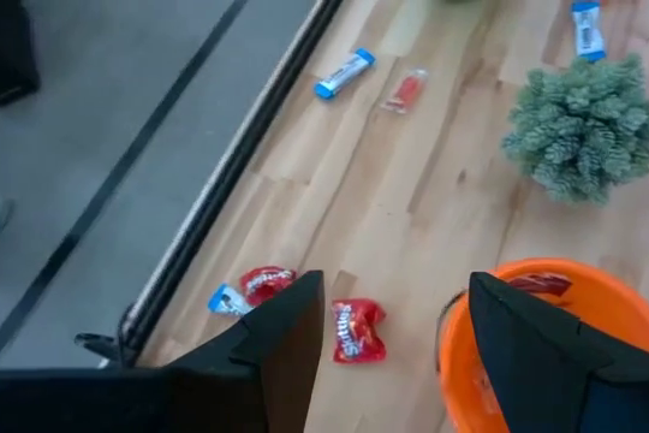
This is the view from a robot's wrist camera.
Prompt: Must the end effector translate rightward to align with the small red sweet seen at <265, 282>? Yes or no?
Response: no

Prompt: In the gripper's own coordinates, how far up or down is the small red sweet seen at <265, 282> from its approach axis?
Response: The gripper's vertical error to the small red sweet seen at <265, 282>, expressed in its own frame, is 16 centimeters down.

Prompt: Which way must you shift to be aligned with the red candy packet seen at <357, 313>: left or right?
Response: Relative to the end effector, the red candy packet seen at <357, 313> falls on the left.

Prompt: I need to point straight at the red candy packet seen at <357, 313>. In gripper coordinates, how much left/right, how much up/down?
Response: Aligning the claw with the red candy packet seen at <357, 313> in the gripper frame takes 2 centimeters left and 18 centimeters down.

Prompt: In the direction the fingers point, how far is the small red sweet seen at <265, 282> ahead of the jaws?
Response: Measured along the approach axis, the fingertips are short of the small red sweet seen at <265, 282> by 29 centimeters.

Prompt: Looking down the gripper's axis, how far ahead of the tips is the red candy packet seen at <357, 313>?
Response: The gripper's remaining advance to be level with the red candy packet seen at <357, 313> is 26 centimeters.

